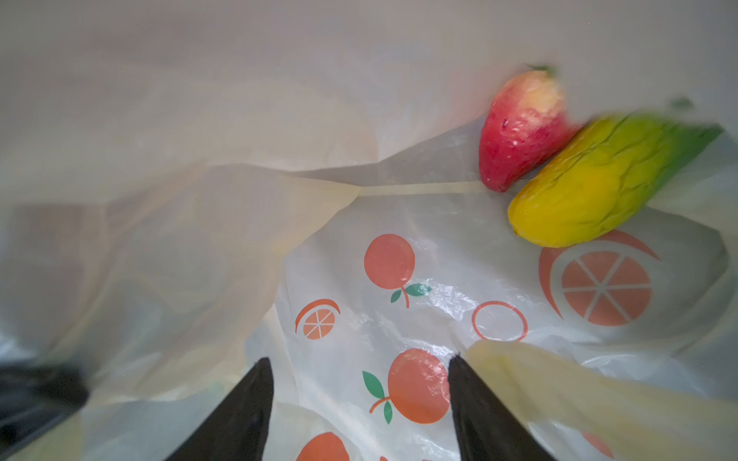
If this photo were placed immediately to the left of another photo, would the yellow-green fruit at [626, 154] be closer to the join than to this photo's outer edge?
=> yes
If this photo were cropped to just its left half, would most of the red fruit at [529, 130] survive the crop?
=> no
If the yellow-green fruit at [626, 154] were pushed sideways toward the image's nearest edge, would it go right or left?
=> right
